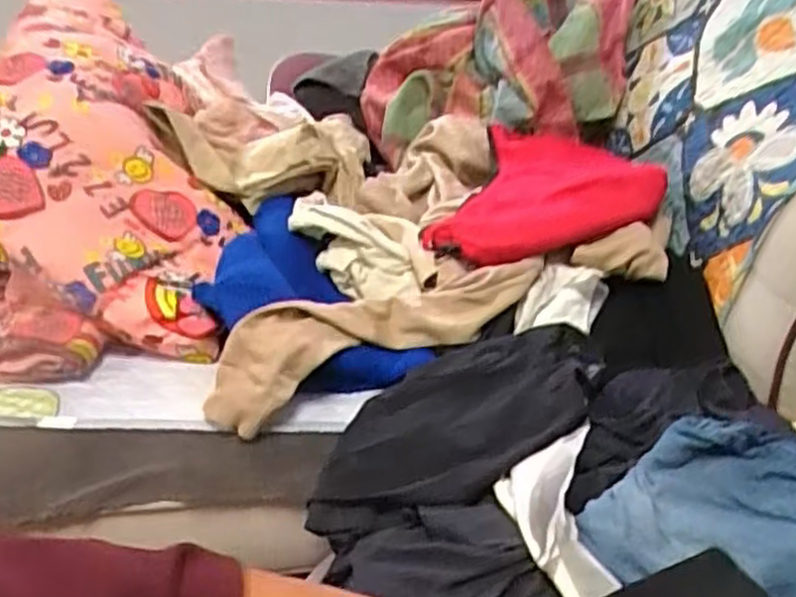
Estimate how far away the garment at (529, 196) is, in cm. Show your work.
Opposite edges: (434, 221), (650, 221)
True size ≈ 28.6 cm
Size in pixels = 650 - 434 = 216 px
Focal length ≈ 760 px
Depth = focal length * true size / size in pixels = 760 * 28.6 / 216 = 100.6 cm
